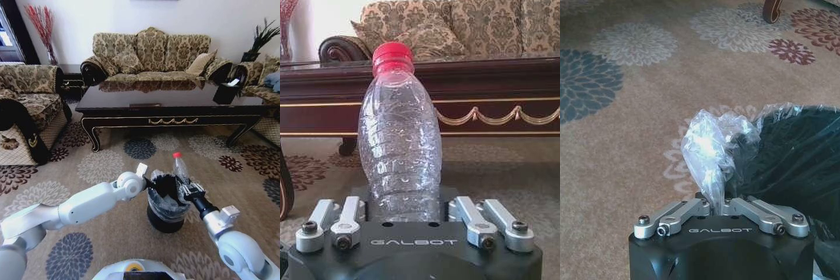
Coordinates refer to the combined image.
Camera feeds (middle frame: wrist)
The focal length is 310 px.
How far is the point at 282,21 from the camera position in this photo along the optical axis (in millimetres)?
2738

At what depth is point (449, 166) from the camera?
152.0 centimetres

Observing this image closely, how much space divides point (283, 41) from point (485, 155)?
2.201m

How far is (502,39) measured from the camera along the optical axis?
8.001 feet

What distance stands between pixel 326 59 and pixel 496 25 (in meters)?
1.329

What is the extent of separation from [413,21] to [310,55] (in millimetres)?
1128

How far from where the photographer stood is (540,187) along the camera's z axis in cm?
127.8

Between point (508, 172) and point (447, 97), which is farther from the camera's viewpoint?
point (508, 172)

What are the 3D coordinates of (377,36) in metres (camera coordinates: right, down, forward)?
(-0.301, -0.736, 2.179)

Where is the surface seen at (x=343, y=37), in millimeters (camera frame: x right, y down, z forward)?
(-515, -690, 2035)

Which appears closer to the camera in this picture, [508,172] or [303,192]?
[303,192]

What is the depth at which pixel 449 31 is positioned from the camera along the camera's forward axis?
237.5cm

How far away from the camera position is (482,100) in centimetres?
86.0

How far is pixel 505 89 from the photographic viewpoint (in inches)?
33.17

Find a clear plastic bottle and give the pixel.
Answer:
(399,143)

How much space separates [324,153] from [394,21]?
132.7cm

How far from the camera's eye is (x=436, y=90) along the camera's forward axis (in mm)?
860

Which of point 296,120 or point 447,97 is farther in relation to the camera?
point 296,120
